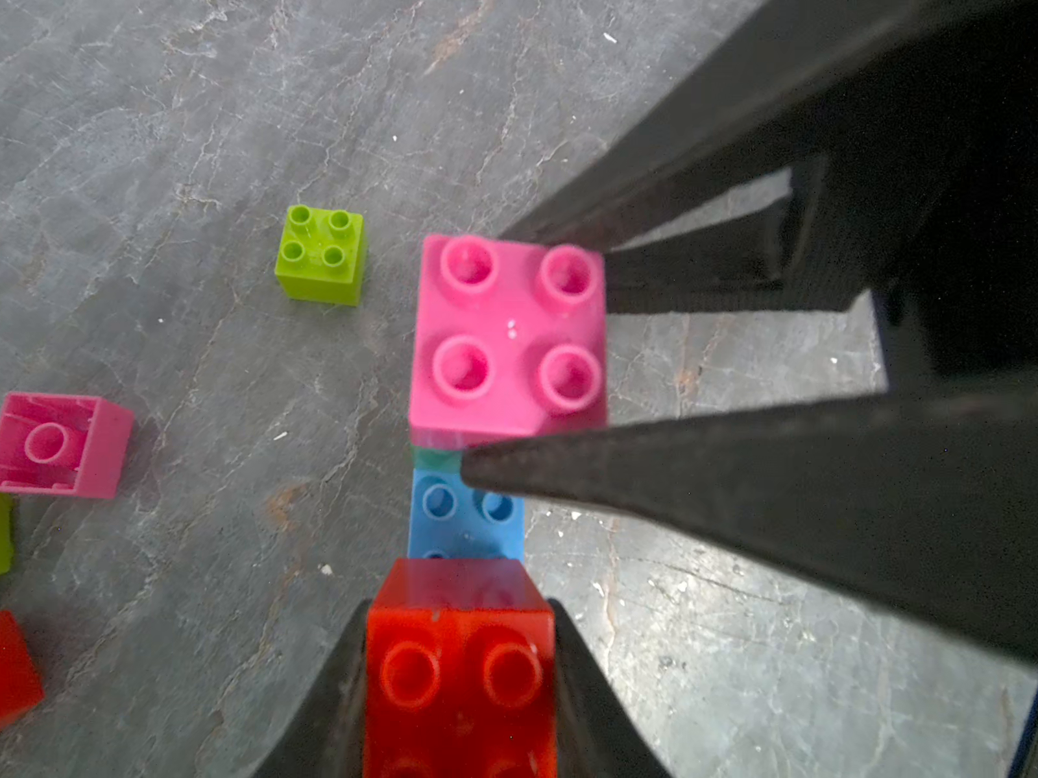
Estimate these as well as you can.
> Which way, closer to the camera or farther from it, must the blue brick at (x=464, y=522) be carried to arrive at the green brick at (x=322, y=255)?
farther
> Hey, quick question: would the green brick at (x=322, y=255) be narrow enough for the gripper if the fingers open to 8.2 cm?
Yes.
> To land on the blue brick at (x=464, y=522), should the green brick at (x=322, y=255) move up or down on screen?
down
